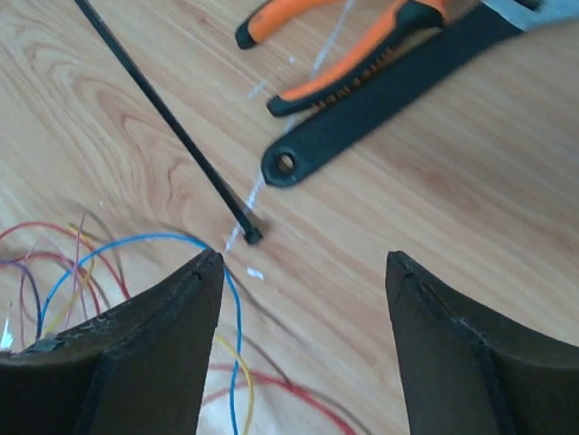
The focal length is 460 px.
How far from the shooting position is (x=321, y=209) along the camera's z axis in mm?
228

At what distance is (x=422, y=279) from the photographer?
11.4 centimetres

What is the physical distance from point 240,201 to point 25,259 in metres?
0.136

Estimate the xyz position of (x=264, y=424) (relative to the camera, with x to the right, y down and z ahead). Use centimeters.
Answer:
(-1.3, 10.6, 23.9)

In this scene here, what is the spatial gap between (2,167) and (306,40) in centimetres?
19.3

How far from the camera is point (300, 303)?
0.233 metres

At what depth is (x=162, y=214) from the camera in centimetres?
25.0

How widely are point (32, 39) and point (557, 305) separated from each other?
0.313 meters

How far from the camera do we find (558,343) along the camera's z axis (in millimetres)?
77

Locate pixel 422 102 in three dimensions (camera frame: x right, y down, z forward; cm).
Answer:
(6.3, -5.5, 21.4)

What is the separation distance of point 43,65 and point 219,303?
206mm

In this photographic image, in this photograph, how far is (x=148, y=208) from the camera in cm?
25.2

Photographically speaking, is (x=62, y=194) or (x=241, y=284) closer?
(x=241, y=284)

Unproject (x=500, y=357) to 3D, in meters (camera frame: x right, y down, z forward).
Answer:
(0.030, 0.020, 0.065)

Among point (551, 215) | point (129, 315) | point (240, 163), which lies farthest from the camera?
point (240, 163)

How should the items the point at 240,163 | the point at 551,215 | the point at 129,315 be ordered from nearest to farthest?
the point at 129,315 < the point at 551,215 < the point at 240,163

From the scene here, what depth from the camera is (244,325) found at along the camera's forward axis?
0.788 feet

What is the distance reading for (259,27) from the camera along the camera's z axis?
0.714 feet

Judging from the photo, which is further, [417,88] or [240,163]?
[240,163]

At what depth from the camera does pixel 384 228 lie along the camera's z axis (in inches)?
8.70

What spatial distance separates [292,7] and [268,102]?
4.6 cm

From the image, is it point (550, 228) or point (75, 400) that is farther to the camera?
point (550, 228)
